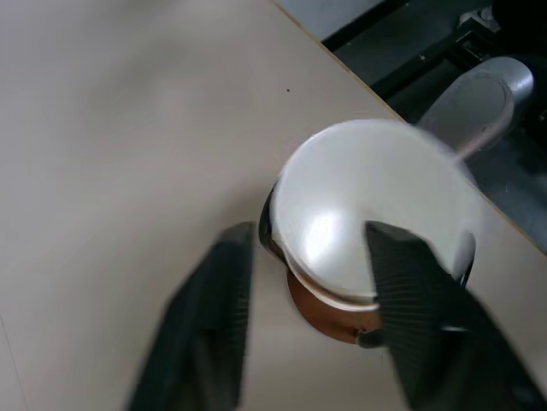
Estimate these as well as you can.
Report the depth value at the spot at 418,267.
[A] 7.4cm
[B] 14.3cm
A
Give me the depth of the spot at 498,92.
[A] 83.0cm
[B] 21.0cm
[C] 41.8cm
C
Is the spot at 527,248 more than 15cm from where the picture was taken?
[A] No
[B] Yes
B
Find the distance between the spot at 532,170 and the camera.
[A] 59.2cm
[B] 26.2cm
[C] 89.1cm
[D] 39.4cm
C
